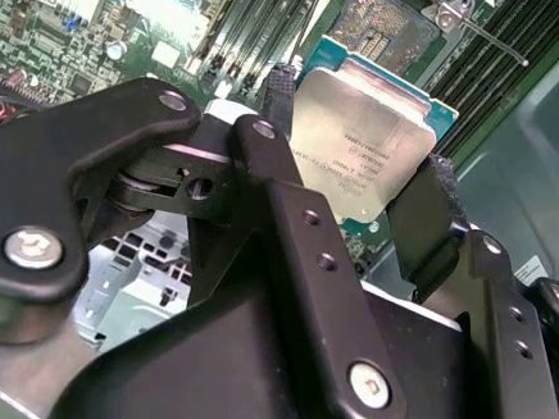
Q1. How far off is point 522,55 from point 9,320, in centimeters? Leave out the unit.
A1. 28.0

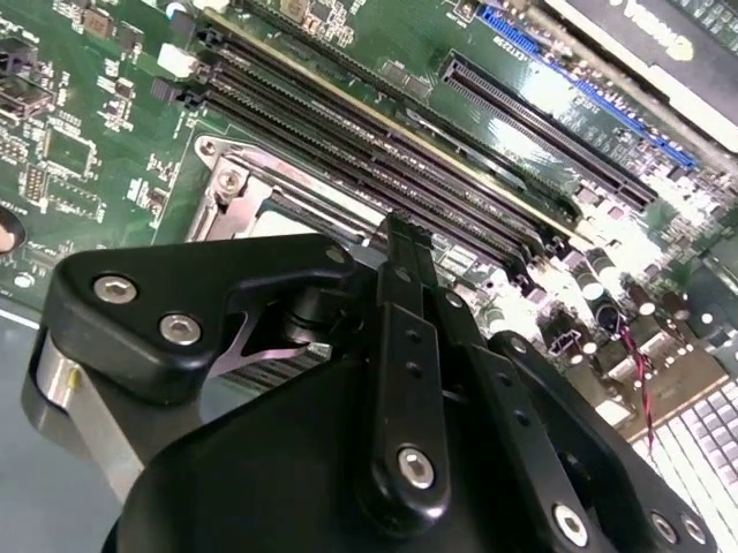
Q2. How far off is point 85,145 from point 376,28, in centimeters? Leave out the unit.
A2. 11.4

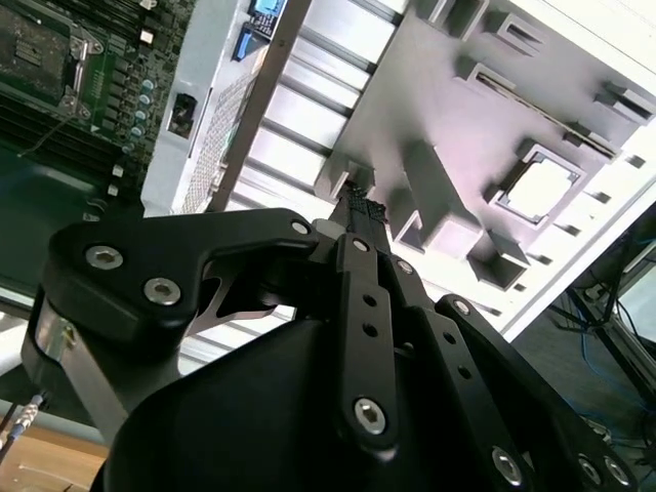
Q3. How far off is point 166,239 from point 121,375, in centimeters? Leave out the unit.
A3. 2.9

